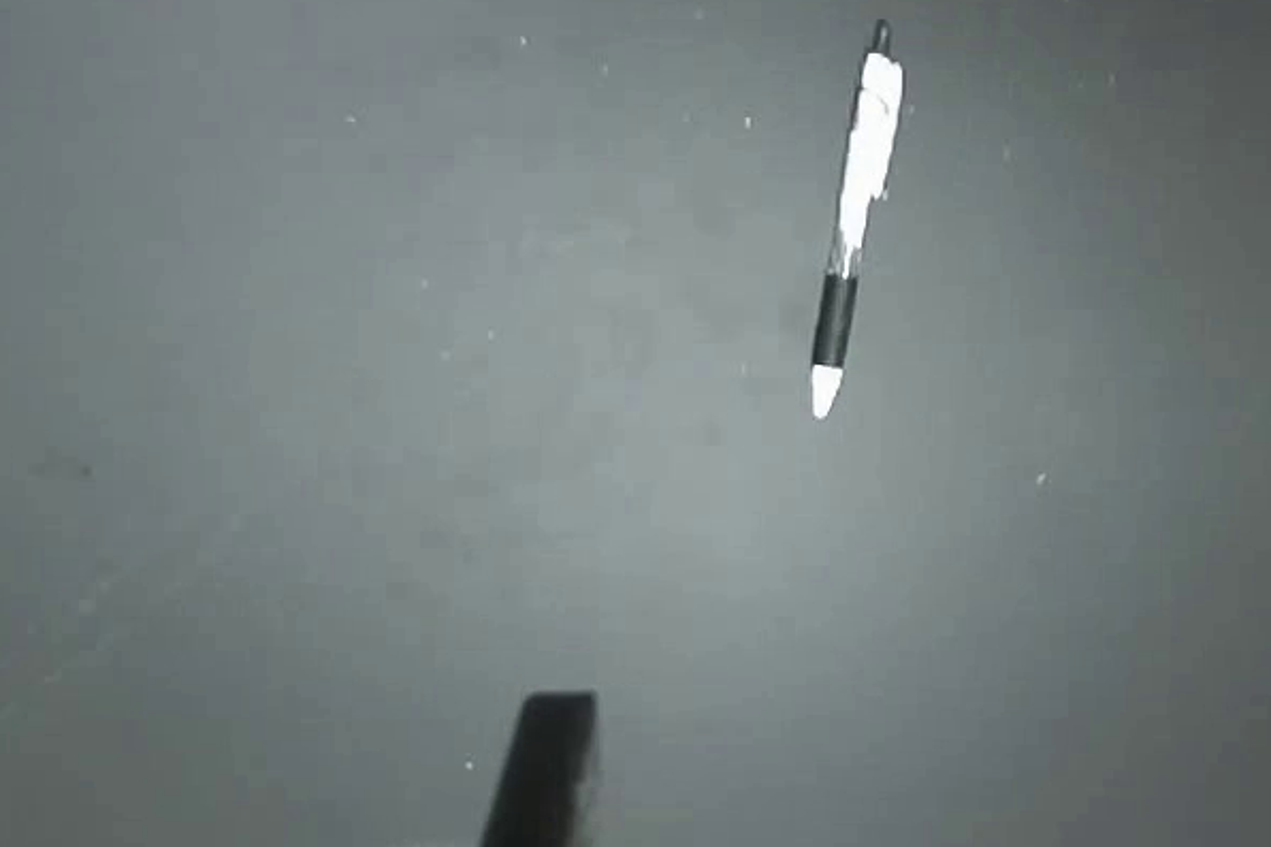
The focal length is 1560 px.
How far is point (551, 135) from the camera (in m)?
0.55
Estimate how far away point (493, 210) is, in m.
0.56
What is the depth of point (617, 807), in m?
0.66
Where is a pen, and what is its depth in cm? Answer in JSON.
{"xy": [883, 82], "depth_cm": 54.9}
